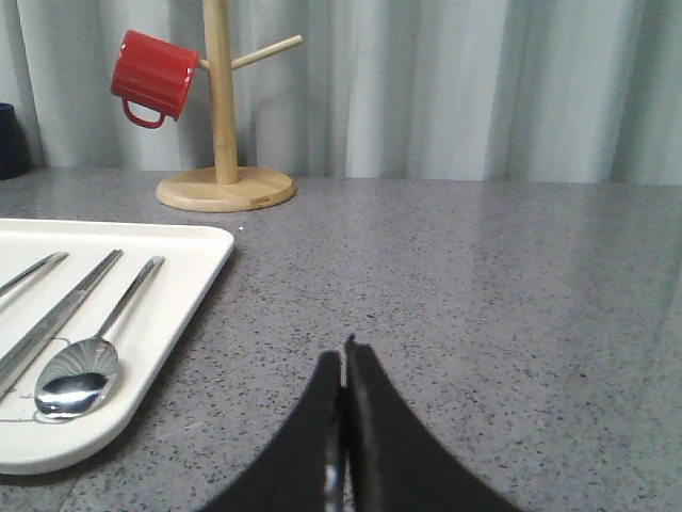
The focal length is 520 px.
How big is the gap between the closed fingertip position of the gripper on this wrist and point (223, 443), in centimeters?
14.3

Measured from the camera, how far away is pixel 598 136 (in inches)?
25.57

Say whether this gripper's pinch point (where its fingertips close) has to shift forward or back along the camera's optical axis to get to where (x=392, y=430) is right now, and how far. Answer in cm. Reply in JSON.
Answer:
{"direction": "back", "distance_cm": 3.7}

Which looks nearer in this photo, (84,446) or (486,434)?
(84,446)

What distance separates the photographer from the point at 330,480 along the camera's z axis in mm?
68

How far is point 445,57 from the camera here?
0.625m

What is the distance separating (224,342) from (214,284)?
0.080 m

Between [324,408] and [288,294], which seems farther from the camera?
[288,294]

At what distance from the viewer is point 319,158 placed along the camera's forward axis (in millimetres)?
680

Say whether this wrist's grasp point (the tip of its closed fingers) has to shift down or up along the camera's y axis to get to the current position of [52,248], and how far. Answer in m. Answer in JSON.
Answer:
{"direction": "up", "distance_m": 0.028}

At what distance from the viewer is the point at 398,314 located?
1.138 feet

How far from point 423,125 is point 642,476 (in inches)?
19.70

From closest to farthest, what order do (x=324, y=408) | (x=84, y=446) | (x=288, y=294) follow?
(x=324, y=408), (x=84, y=446), (x=288, y=294)

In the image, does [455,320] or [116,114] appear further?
[116,114]

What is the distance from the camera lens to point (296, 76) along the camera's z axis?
2.091ft

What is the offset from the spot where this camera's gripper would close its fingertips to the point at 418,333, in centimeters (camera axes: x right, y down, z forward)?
(4.7, 2.3, 20.8)

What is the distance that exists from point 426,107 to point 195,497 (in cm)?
54.2

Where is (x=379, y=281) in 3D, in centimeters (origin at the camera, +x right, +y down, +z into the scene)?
(3.2, 2.8, 39.3)

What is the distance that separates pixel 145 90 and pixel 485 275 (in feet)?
1.167

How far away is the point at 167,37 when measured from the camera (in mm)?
609

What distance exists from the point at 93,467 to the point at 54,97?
566 mm

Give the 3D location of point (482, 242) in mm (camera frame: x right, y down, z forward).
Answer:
(129, -1, 469)

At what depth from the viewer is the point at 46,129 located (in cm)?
66.5

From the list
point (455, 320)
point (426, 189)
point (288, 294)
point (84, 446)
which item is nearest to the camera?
point (84, 446)

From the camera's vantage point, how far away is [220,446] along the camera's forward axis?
234mm

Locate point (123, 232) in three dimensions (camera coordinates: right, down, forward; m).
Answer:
(-0.183, -0.010, 0.449)

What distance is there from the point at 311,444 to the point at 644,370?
28.2cm
